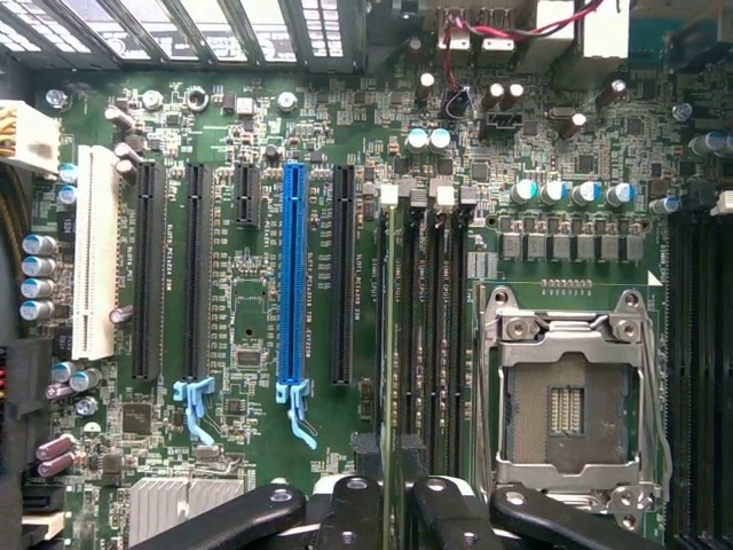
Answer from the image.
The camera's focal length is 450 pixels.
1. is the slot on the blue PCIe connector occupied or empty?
empty, no card in it
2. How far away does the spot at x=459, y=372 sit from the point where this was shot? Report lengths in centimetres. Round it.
19
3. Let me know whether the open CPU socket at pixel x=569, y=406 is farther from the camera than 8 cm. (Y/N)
Y
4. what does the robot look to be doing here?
It seems to be inserting or removing a thin board, likely a memory module, at the slots on a computer motherboard.
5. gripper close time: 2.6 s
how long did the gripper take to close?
The gripper took 2.6 s to close.
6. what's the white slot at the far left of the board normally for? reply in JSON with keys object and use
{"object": "white PCI slot", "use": "plugging in an expansion card"}
